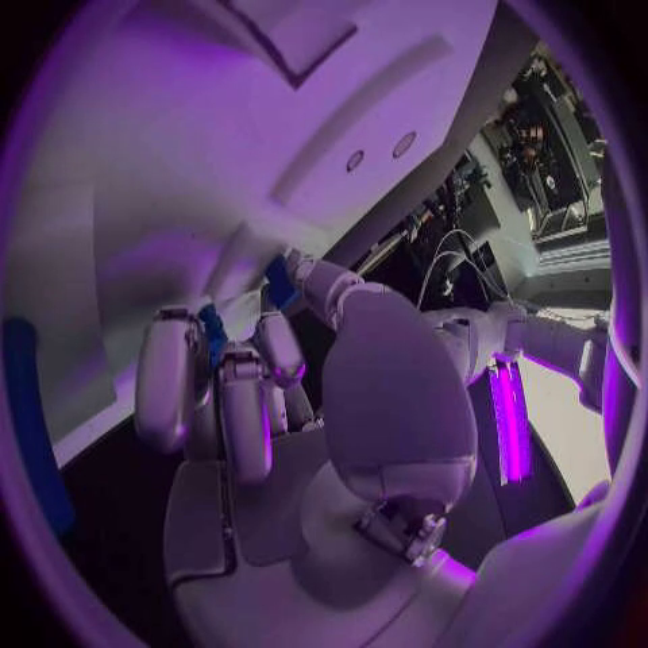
Question: From the camera, how far is pixel (471, 215)? Tell me briefly.
Answer: Depth: 0.973 m.

Question: Which is farther away in this picture, pixel (238, 223) or pixel (193, 162)? Answer in a sentence.
Answer: It would be pixel (238, 223).

Question: Tell me how far into the scene pixel (181, 299) sits, measured from the camera. Answer in a sentence.
Answer: Its depth is about 0.086 m.

Question: what depth is pixel (359, 137) at
Answer in a sentence.
Answer: It's roughly 0.073 m from the lens.

